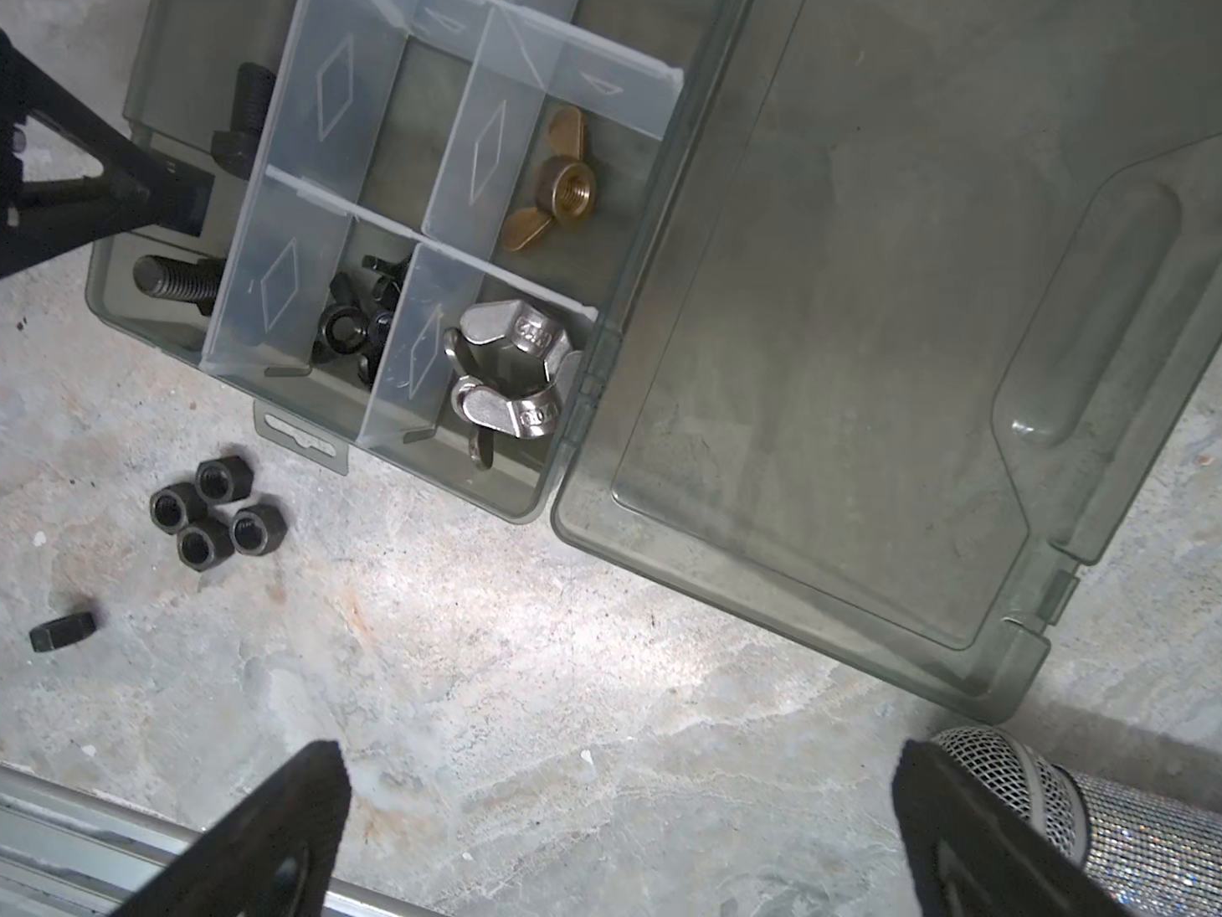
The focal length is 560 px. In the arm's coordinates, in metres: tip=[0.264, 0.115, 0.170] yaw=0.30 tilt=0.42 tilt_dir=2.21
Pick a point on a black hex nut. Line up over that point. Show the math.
Black hex nut: pixel (178, 507)
Where the gripper would land: (664, 543)
Offset right in the picture ≈ -0.241 m
Offset up in the picture ≈ 0.013 m
Picture right, in the arm's axes = (cos(yaw), sin(yaw)) = (cos(0.30), sin(0.30)) = (0.955, 0.296)
Picture up, in the arm's axes = (-sin(yaw), cos(yaw)) = (-0.296, 0.955)
Move = offset right * picture right + offset up * picture up = -0.241 * (0.955, 0.296) + 0.013 * (-0.296, 0.955) = (-0.234, -0.059) m
New position = tip + move = (0.264, 0.115) + (-0.234, -0.059) = (0.030, 0.056) m
Length of the move = sqrt((-0.234)^2 + (-0.059)^2) = 0.241 m
Lined up before moving (within 0.02 m)? 0.241 >= 0.02, so no
